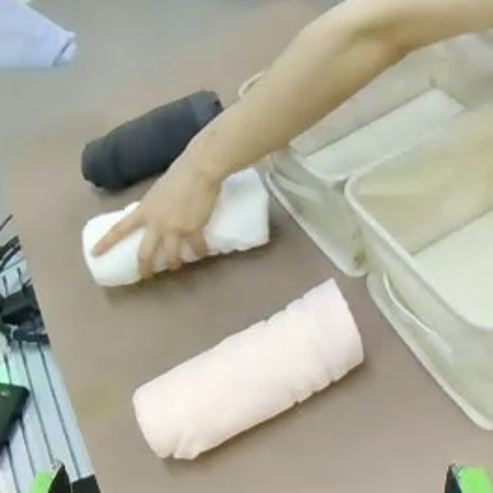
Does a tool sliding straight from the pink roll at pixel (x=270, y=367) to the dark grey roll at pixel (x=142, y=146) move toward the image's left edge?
yes
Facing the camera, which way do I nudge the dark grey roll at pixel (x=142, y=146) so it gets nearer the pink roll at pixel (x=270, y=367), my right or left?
left
